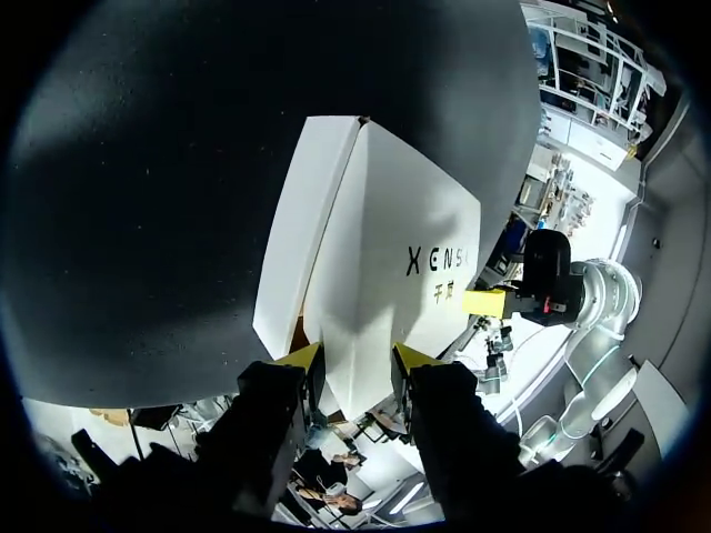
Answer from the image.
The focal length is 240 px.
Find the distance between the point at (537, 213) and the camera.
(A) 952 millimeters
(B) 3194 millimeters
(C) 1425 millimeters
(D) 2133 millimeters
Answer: B
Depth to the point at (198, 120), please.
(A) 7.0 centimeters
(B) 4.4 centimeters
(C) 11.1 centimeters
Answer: A
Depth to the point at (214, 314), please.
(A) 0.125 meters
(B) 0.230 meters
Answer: A
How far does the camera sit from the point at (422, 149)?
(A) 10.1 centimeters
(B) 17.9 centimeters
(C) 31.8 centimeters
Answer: B
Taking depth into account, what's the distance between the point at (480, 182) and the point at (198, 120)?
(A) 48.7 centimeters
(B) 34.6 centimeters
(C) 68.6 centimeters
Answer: B
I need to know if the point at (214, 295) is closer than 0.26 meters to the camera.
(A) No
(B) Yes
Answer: B
